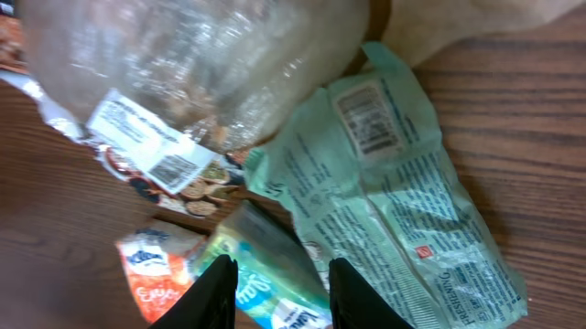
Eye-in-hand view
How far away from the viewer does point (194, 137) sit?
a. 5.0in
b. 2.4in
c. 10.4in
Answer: a
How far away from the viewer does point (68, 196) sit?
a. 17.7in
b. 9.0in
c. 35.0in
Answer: b
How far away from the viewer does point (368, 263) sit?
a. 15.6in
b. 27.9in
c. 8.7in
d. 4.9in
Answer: d
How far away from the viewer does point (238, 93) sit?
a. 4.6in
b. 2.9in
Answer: a
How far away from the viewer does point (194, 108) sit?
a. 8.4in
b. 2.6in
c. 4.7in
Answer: c
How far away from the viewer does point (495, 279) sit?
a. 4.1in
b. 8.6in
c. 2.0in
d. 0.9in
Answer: a
